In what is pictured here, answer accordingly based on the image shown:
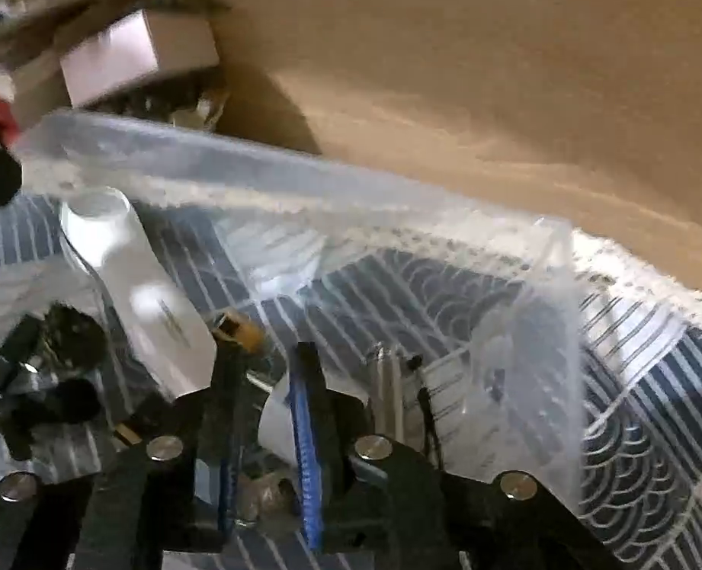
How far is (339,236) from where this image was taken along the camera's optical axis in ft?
0.82

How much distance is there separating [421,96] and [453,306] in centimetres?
12.3

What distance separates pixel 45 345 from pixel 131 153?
0.11m

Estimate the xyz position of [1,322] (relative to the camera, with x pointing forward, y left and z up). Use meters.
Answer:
(0.189, 0.173, -0.023)

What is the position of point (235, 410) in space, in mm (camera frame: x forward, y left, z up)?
(90, 22, -25)

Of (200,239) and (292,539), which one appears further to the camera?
(200,239)

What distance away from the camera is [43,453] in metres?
0.16

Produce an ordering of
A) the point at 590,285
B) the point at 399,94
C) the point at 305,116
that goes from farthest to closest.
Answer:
the point at 305,116 → the point at 399,94 → the point at 590,285

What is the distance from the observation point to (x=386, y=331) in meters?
0.22

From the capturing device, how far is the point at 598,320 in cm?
23.7

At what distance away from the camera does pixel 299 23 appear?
0.24m

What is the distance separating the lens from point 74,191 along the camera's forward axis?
0.23 meters

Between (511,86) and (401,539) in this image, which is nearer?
(401,539)

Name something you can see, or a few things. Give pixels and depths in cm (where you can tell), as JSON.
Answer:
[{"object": "metal key", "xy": [385, 387], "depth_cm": 18.7}, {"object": "clear plastic box", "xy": [564, 288]}, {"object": "blue patterned cloth", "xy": [678, 425]}, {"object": "white tube", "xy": [137, 273], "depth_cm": 18.5}]

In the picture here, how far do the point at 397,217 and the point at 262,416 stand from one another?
12.8 centimetres

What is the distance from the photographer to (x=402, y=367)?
19.8cm

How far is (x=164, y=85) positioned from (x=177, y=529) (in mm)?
248

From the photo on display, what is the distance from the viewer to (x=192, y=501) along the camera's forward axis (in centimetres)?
6.9
